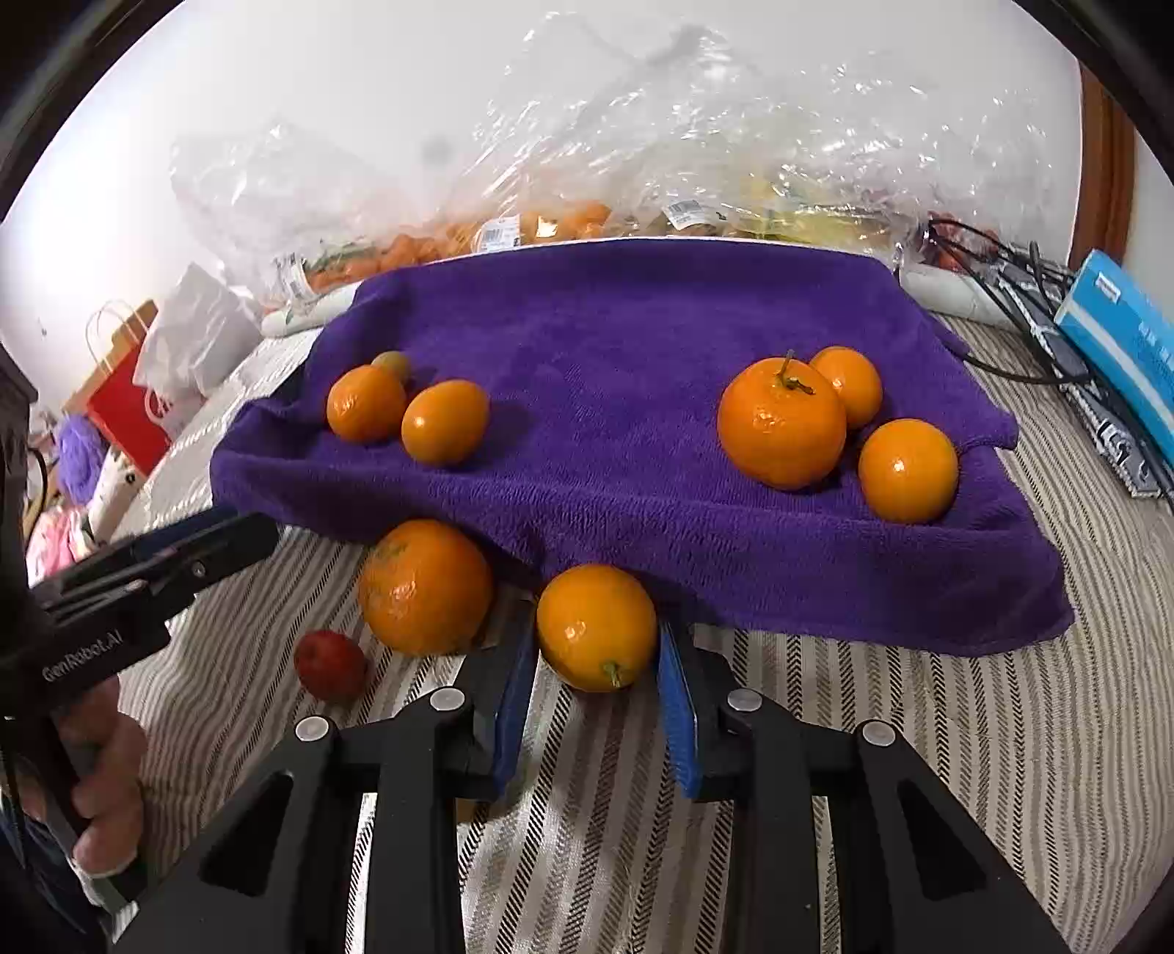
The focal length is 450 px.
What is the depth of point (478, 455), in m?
0.184
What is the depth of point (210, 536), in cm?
11.6
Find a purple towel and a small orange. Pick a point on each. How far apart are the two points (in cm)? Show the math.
Purple towel: at (624, 344), depth ≈ 22.1 cm
Small orange: at (596, 627), depth ≈ 10.1 cm
Difference in the image plane ≈ 10.9 cm
Depth difference = 22.1 - 10.1 = 12.0 cm
Distance = sqrt(difference in the image plane^2 + depth difference^2) = sqrt(10.9^2 + 12.0^2) = 16.2 cm
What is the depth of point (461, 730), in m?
0.073
